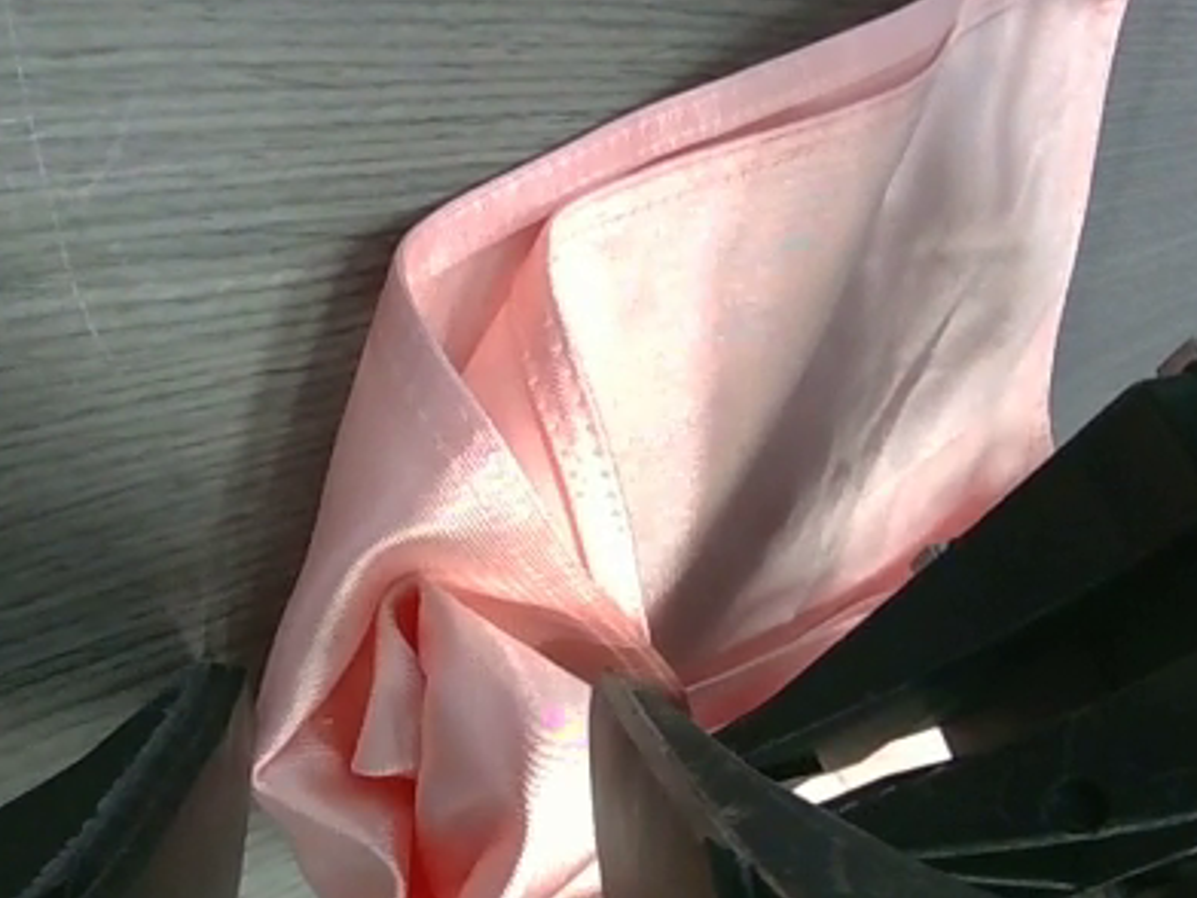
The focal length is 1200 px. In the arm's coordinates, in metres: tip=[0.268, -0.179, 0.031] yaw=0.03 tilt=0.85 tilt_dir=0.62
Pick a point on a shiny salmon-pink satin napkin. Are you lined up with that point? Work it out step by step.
Shiny salmon-pink satin napkin: at (709, 361)
Where the gripper would land, going straight down: (345, 654)
Gap right in the picture ~ 0.085 m
Gap up in the picture ~ 0.021 m
Picture right, in the arm's axes = (cos(yaw), sin(yaw)) = (cos(0.03), sin(0.03)) = (1.000, 0.030)
Picture up, in the arm's axes = (-sin(yaw), cos(yaw)) = (-0.030, 1.000)
Move = gap right * picture right + gap up * picture up = 0.085 * (1.000, 0.030) + 0.021 * (-0.030, 1.000) = (0.084, 0.024) m
New position = tip + move = (0.268, -0.179) + (0.084, 0.024) = (0.352, -0.155) m
Distance to move = sqrt(0.084**2 + 0.024**2) = 0.087 m
Lined up (within 0.02 m)? 0.087 >= 0.02, so no
